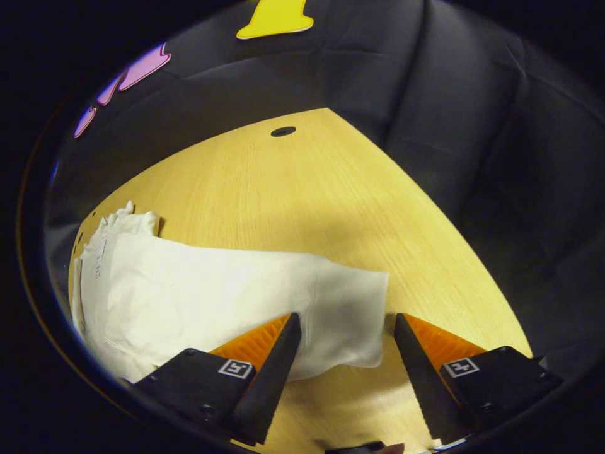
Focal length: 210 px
### Compute the depth of point (x=269, y=207) in camera coordinates. (in meters)
The estimated depth of point (x=269, y=207) from the camera is 0.231 metres.

### Is point (x=331, y=98) less than 1 metre from the camera?
Yes.

### Tell me which of point (x=418, y=205) and point (x=183, y=316) is more distant from the lens.
Of point (x=418, y=205) and point (x=183, y=316), the one with the larger depth is point (x=418, y=205).

### Can you measure point (x=192, y=151) to point (x=331, y=98) (meters)?
Measured in 3D, the distance from point (x=192, y=151) to point (x=331, y=98) is 0.407 metres.

